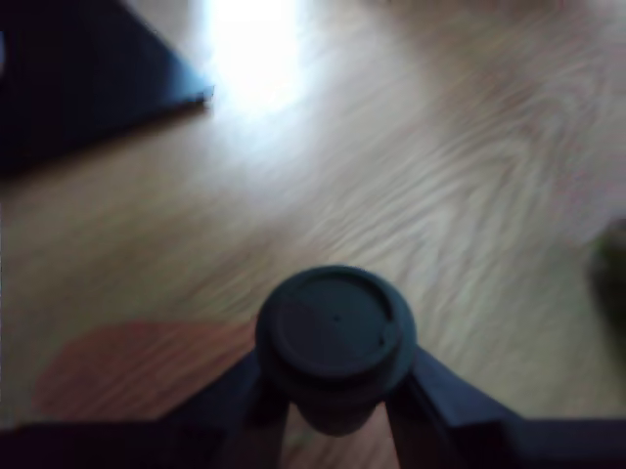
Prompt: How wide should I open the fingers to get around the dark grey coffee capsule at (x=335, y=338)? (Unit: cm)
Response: 3.0 centimeters

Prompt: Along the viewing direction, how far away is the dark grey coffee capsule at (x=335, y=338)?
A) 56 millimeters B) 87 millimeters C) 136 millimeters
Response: B

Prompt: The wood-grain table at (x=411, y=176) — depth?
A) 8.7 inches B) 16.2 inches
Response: A

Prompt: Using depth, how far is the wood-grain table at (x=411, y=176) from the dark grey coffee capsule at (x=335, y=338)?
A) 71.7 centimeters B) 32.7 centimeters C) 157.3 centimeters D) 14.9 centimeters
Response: D

